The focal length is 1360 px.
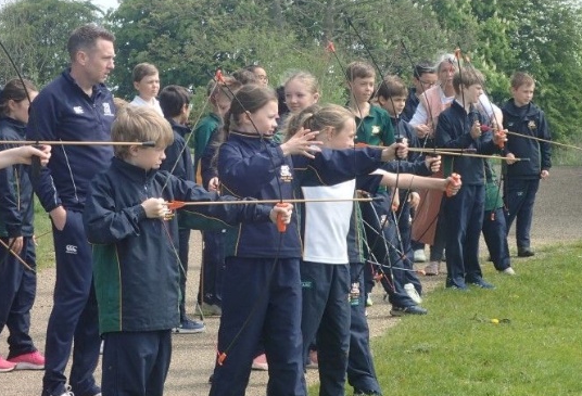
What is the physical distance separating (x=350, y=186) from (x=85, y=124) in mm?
1641

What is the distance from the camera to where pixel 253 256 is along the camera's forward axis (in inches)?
265

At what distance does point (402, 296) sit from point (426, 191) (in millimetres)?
3044

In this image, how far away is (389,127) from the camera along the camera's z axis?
34.2 ft

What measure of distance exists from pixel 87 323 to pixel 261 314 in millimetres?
1636

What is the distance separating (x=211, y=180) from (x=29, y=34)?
35.7m

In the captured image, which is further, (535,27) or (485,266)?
(535,27)

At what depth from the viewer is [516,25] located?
55.1 m

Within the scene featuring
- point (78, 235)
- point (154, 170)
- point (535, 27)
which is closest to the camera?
point (154, 170)

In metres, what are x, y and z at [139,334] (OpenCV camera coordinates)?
(-0.68, 0.61, 6.06)

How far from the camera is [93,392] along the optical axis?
8.08m

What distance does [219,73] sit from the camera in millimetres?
7098

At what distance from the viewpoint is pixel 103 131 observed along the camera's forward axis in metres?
8.05

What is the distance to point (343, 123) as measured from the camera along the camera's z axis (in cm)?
728

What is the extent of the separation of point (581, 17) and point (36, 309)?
50.5m

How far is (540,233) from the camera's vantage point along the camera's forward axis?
698 inches

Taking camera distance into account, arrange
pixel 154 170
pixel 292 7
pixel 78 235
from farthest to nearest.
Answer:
pixel 292 7
pixel 78 235
pixel 154 170

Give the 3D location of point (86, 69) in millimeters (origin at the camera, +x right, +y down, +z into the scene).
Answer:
(-1204, -754, 7986)

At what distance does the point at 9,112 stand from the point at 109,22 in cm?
4935

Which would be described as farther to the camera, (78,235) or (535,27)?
(535,27)

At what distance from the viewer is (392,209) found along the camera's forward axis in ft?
34.5

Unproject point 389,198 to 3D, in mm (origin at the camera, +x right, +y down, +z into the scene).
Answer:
(771, 0, 10713)

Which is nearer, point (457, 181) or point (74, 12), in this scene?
point (457, 181)
